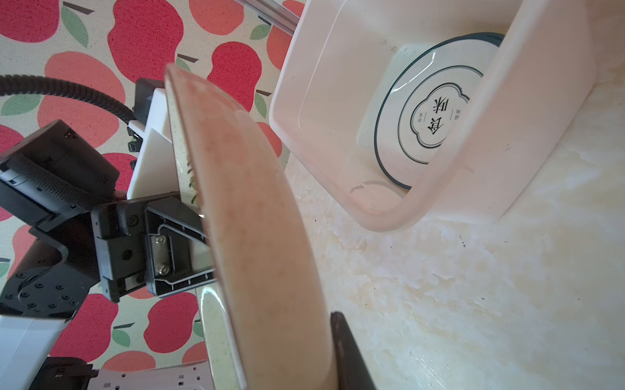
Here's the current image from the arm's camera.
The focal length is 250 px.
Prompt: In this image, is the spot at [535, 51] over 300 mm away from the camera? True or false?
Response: false

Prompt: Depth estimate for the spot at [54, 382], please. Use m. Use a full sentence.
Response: The camera sees the spot at [54, 382] at a depth of 0.352 m.

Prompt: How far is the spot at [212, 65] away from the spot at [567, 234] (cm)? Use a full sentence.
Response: The actual distance between the spot at [212, 65] and the spot at [567, 234] is close to 71.5 cm.

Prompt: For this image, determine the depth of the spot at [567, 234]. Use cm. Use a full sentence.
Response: From the viewpoint of this photo, the spot at [567, 234] is 23.1 cm away.

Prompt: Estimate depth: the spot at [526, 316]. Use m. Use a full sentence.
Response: Relative to the camera, the spot at [526, 316] sits at a depth of 0.247 m.

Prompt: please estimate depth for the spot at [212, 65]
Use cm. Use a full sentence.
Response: Relative to the camera, the spot at [212, 65] sits at a depth of 62.4 cm.

